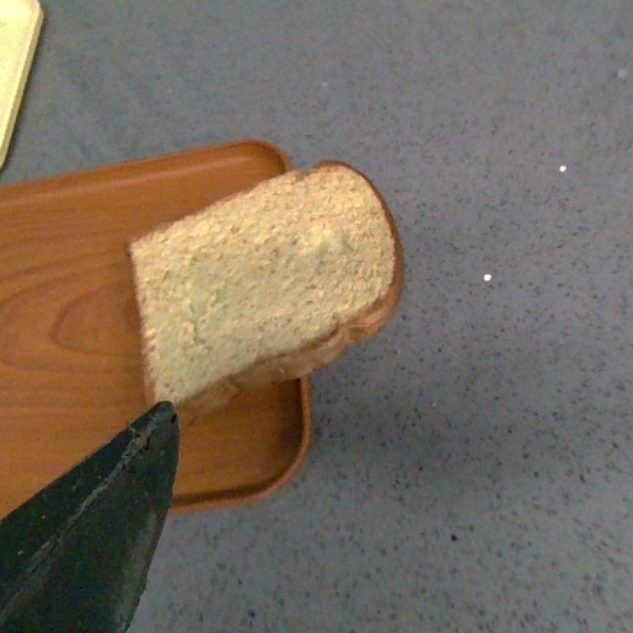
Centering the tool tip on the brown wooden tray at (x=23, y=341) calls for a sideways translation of 20.7 cm to the left.
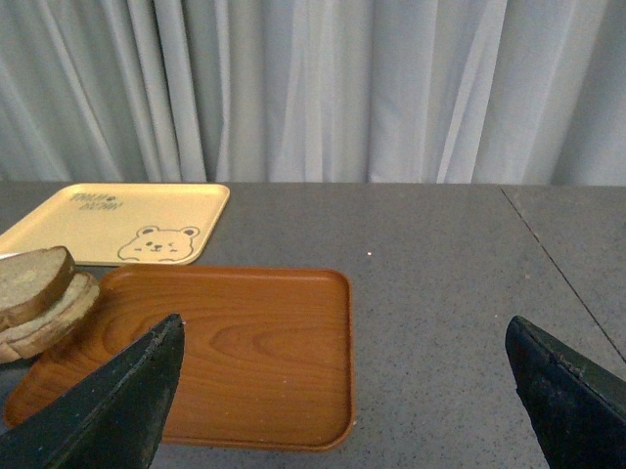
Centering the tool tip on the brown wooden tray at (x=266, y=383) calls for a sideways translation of 5.3 cm to the left.
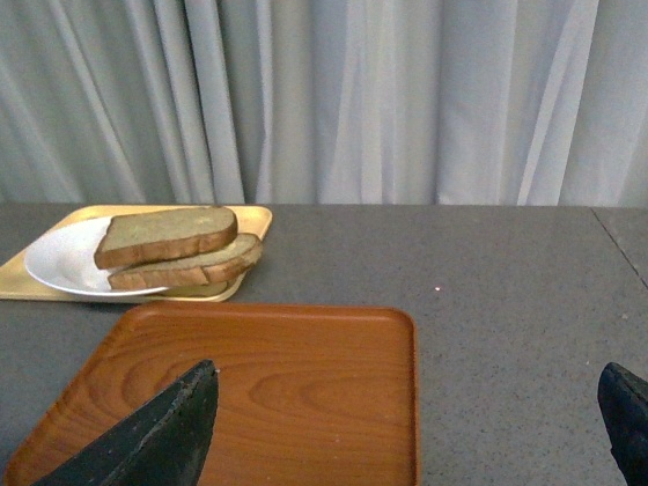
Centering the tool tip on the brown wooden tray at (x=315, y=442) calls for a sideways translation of 5.3 cm to the left.
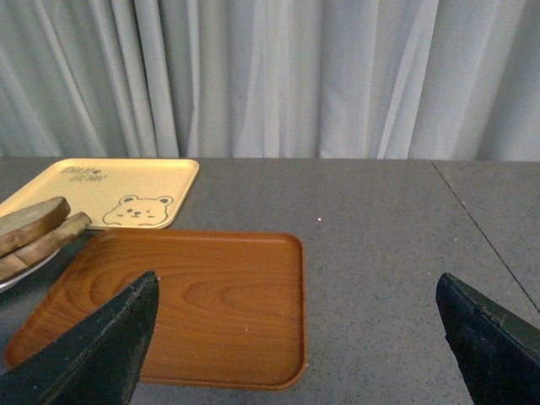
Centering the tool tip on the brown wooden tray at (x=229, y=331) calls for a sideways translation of 5.3 cm to the left.
